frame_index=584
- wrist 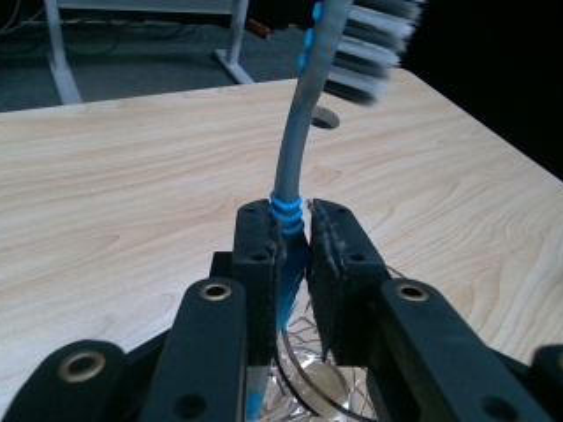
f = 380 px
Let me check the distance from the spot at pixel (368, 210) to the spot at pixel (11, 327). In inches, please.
11.8

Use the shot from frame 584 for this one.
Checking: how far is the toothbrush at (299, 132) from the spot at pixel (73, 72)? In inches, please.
69.7

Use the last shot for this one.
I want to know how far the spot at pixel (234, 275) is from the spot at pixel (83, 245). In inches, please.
9.0

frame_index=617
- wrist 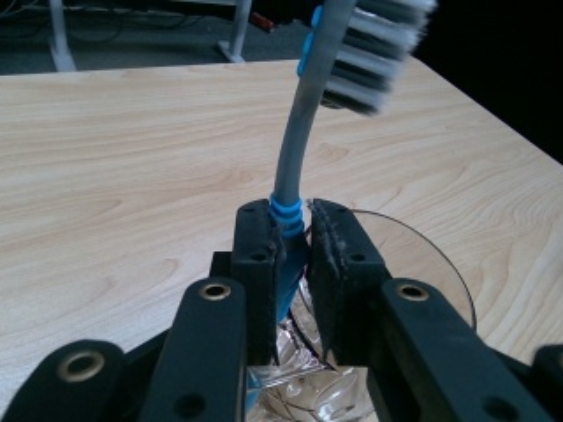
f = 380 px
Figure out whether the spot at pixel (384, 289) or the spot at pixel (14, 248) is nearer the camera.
spot at pixel (384, 289)

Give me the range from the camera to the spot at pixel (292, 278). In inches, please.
4.0

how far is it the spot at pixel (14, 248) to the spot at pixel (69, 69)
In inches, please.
58.1

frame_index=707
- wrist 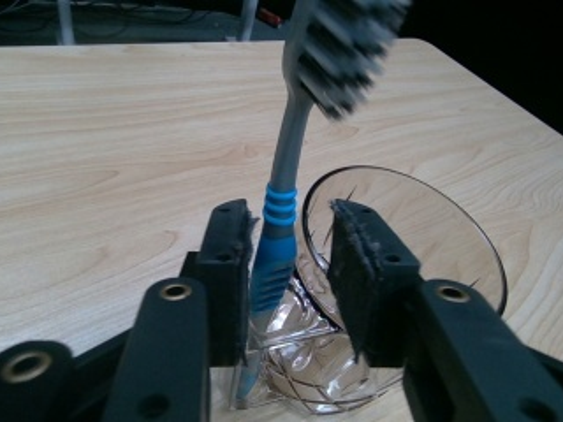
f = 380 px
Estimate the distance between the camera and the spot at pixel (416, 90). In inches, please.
18.8

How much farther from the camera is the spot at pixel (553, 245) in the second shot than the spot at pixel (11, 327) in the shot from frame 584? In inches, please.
6.8

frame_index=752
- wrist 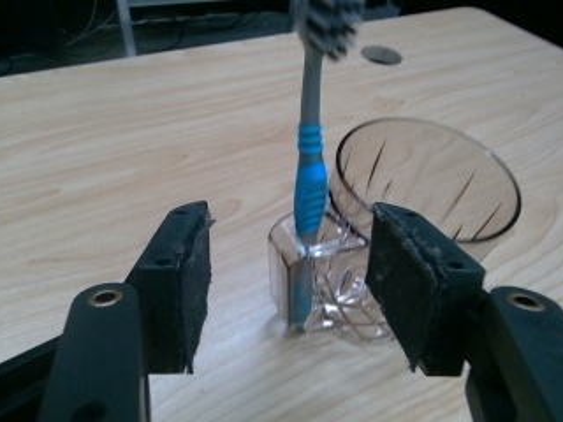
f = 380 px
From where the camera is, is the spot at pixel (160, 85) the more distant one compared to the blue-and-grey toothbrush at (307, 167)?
yes

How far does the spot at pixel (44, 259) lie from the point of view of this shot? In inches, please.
8.9

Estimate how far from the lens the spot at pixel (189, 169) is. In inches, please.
11.6

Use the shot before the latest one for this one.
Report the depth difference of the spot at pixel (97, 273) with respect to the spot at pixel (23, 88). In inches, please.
-3.2

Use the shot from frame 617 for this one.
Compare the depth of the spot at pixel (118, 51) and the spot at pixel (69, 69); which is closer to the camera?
spot at pixel (69, 69)

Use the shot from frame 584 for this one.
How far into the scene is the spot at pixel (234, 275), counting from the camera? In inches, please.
3.1

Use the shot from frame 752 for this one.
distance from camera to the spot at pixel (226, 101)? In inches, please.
14.3

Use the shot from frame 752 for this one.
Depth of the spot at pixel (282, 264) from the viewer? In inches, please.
6.3

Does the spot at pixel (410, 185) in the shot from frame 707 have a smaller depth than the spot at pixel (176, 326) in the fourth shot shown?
no

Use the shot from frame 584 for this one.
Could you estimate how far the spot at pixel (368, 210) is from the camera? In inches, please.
14.7

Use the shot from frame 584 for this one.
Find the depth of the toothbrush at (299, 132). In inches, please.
3.6

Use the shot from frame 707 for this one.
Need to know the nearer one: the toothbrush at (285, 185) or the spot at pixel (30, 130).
toothbrush at (285, 185)

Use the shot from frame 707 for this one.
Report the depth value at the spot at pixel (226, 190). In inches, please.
10.7

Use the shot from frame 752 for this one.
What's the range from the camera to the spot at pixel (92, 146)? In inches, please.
11.7

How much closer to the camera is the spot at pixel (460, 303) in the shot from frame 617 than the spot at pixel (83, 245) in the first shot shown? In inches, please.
3.8

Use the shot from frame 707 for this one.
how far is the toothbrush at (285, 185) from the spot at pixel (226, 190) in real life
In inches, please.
7.7

